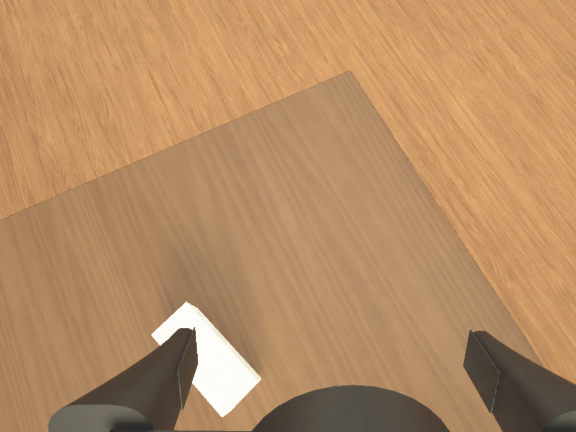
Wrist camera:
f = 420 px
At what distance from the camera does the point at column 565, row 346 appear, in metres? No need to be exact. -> ~1.05 m
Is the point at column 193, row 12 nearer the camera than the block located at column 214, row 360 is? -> No
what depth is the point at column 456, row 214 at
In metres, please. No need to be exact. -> ~1.17 m
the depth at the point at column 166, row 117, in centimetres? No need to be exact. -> ~128 cm
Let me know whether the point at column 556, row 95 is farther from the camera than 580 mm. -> Yes
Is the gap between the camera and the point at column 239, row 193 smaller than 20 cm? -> No
